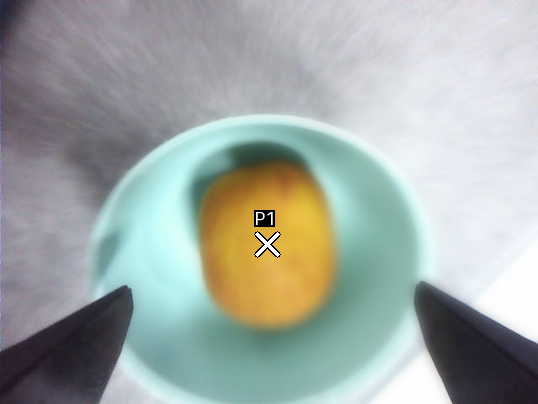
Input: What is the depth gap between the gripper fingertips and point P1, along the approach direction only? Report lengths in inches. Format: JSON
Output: {"value_in": 1.0}
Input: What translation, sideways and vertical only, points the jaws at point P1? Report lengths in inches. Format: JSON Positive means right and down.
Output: {"right_in": -0.2, "down_in": -0.2}
